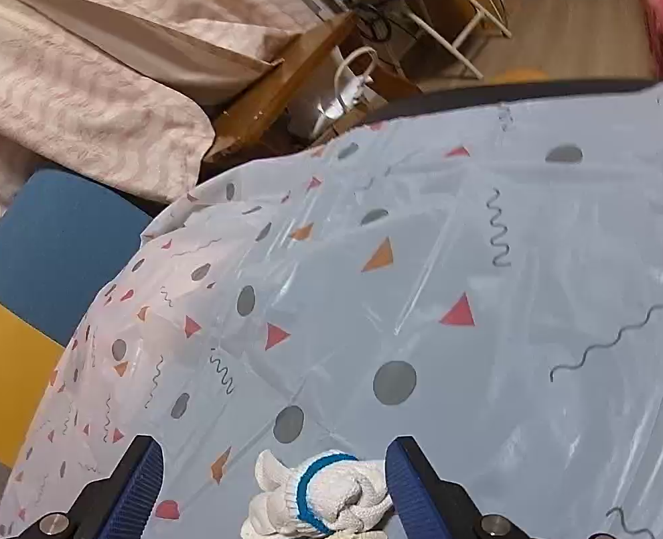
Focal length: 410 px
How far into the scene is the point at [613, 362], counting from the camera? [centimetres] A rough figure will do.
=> 17
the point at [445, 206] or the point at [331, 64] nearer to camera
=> point at [445, 206]
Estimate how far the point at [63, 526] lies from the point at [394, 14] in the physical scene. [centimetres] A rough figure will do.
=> 167
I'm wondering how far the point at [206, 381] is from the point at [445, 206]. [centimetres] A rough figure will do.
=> 28
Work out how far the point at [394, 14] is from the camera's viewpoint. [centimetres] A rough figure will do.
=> 134
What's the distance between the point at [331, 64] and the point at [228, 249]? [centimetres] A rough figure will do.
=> 70
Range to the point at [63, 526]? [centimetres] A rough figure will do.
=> 6
